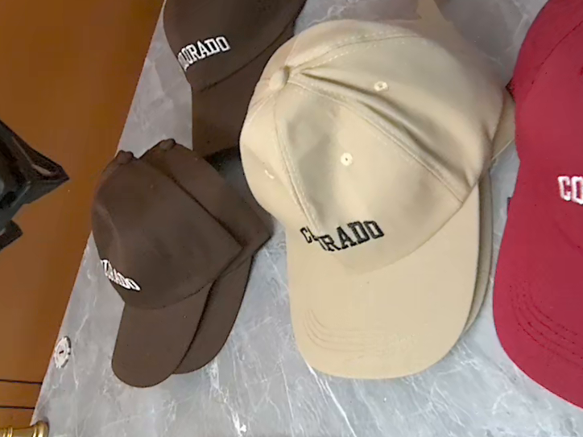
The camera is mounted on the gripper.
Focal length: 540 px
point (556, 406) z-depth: 0.334 m
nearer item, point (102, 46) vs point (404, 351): Point (404, 351)
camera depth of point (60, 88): 0.780 m
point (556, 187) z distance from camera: 0.301 m
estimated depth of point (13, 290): 0.765 m
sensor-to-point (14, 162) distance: 0.391 m
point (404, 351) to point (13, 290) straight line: 0.603 m
